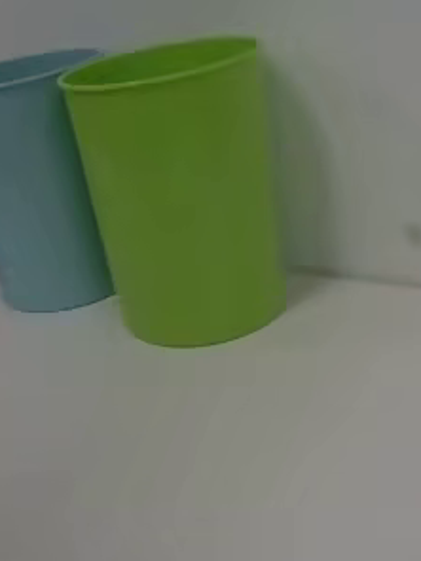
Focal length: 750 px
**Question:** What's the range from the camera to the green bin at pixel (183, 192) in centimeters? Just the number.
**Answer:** 52.7

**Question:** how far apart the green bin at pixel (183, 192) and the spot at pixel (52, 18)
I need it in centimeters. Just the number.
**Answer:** 28.7

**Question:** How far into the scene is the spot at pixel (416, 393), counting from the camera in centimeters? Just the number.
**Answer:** 49.4

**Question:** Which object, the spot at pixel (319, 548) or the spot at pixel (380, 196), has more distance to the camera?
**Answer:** spot at pixel (380, 196)

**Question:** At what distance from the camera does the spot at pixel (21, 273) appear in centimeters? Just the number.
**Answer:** 66.2

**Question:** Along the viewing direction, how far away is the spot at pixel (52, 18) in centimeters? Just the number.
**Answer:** 69.9

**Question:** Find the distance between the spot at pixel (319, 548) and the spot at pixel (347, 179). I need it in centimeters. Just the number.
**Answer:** 31.6

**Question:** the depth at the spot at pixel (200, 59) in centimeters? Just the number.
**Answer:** 61.4

